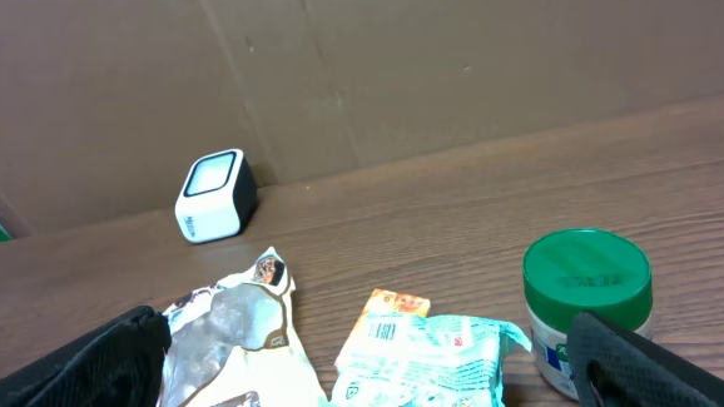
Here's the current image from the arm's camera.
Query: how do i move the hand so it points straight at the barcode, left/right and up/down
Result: 5 mm right; 140 mm down
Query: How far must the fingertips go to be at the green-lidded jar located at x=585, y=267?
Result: Approx. 180 mm
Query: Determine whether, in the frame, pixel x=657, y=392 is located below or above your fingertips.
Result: Below
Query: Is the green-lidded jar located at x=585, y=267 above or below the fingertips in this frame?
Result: Above
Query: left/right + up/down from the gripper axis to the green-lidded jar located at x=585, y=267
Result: 119 mm right; 69 mm down
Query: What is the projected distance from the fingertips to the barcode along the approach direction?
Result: Approx. 139 mm
